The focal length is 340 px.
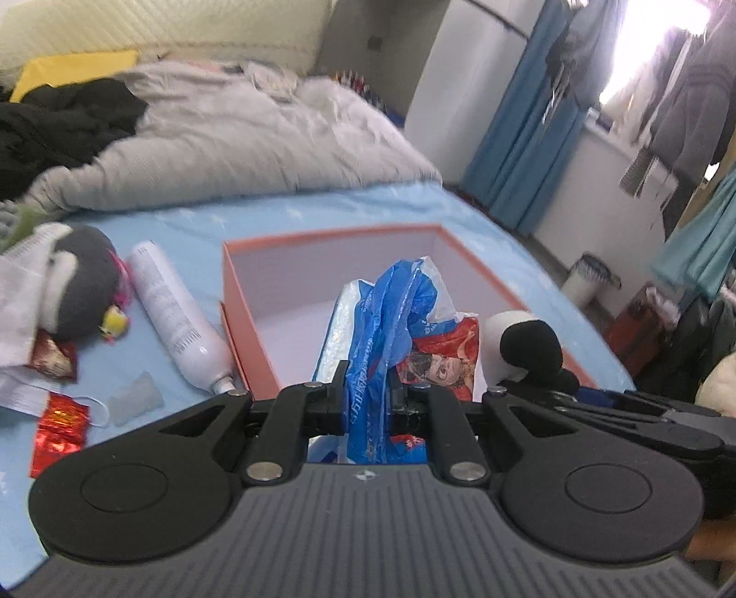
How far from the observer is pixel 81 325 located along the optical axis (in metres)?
0.277

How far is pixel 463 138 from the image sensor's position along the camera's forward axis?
6.753 feet

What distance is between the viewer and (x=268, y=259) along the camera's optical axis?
364 mm

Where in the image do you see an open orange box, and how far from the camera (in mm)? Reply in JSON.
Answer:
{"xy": [322, 239], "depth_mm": 392}

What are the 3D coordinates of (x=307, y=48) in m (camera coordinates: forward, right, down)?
(1.529, -0.330, -1.316)

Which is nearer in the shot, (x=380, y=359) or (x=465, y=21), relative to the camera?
(x=380, y=359)

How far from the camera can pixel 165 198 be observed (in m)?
0.490

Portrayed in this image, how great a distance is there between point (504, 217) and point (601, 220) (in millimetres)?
673

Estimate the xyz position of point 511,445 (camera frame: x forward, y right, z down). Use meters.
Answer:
(0.069, 0.033, 0.036)

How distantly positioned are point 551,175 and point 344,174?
1765 mm

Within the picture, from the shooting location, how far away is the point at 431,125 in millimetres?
1851

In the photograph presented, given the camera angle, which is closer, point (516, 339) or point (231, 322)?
point (516, 339)

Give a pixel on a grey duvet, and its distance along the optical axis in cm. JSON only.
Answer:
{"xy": [239, 134], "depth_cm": 56.4}

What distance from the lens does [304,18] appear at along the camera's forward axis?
4.558ft

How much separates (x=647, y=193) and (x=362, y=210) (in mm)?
1849

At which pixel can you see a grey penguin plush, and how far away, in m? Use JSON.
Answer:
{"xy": [74, 281], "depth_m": 0.264}

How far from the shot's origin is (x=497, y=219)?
220.7cm

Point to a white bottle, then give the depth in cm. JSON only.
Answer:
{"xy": [175, 313], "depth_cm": 32.1}

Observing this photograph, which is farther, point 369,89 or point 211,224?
point 369,89

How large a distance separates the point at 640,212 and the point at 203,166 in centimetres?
214.7

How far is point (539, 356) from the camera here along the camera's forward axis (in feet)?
0.561
